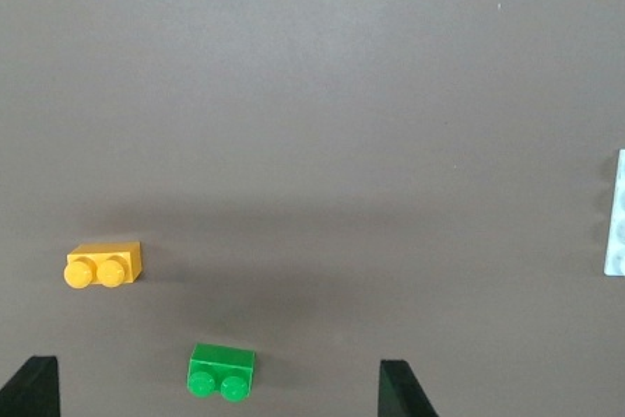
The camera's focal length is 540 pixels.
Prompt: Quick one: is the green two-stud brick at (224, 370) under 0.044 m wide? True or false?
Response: False

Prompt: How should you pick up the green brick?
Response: Grip its opposite sides gently.

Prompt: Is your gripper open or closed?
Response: Your gripper is open, with its two fingers spread apart.

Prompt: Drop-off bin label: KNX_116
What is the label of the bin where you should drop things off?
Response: The drop-off bin label is KNX_116.

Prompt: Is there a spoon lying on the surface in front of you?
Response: No, there is no spoon on the surface.

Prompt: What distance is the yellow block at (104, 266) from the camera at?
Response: About 0.503 m from the camera.

